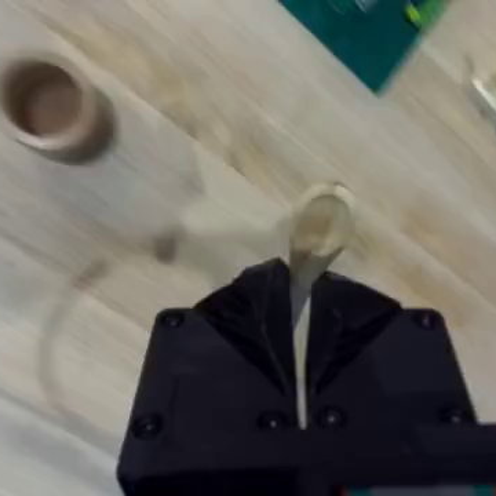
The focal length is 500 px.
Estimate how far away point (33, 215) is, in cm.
34.9
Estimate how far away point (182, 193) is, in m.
0.378
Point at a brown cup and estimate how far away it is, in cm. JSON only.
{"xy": [55, 110], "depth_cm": 34.1}
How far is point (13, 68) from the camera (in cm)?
28.9
